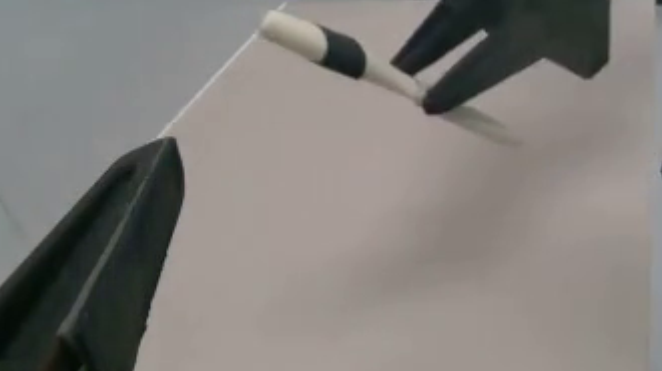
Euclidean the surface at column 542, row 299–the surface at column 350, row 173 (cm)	29.7
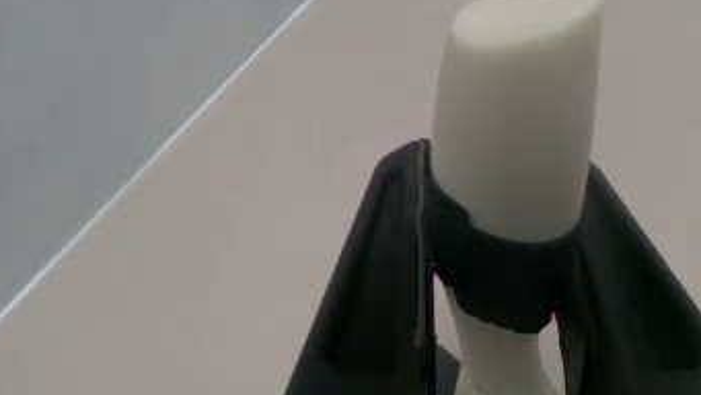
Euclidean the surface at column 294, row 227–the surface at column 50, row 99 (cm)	21.2
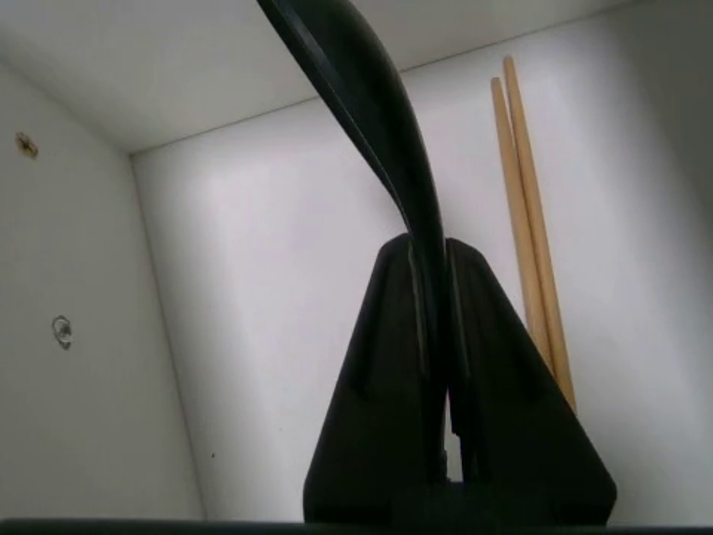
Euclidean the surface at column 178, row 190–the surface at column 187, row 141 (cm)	2.6
